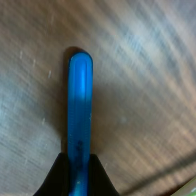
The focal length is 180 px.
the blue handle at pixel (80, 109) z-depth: 0.080 metres
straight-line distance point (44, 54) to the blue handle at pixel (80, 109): 0.029 metres
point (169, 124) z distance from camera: 0.101 metres
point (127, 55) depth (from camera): 0.082 metres
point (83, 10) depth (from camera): 0.072 metres
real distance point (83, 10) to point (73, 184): 0.081 metres
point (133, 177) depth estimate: 0.114 metres
